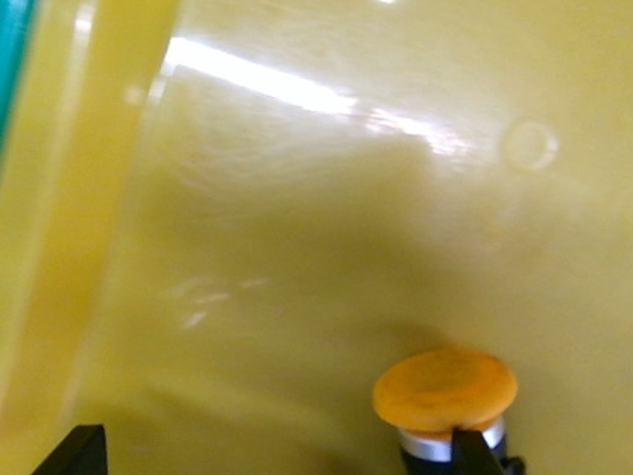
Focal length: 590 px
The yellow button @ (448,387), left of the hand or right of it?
Right
